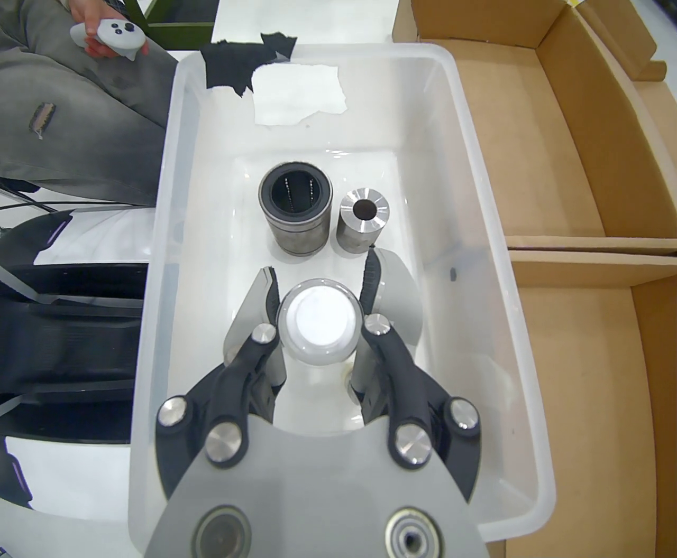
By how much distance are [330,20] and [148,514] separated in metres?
0.50

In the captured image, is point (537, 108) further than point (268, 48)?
Yes

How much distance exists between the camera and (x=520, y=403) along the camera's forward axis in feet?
0.40

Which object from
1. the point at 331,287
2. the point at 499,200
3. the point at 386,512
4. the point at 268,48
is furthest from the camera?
the point at 499,200

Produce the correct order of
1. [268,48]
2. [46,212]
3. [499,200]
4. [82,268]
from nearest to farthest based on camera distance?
[268,48], [499,200], [82,268], [46,212]

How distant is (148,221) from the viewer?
0.51 meters

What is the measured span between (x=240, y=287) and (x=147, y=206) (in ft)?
1.47

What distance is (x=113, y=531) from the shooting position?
36.4 centimetres

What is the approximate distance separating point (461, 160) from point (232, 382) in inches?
7.03

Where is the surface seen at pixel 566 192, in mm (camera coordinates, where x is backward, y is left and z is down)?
(-254, -258, -86)

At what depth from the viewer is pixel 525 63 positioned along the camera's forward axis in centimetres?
30.0

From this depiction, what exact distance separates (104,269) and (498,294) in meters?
0.62

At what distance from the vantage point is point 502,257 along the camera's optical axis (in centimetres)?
13.6

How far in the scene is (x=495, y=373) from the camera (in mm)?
139

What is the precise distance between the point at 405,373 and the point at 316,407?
158mm

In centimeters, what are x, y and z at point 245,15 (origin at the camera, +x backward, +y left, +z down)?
(-32.3, 11.2, -35.1)

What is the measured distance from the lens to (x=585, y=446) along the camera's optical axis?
19.4 centimetres

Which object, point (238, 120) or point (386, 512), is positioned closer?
point (386, 512)

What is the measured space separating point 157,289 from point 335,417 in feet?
0.53

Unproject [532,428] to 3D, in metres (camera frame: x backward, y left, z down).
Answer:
(-0.115, -0.100, 0.077)

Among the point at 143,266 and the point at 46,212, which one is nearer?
the point at 143,266

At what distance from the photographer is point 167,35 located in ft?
1.68

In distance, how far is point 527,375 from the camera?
12.1 centimetres
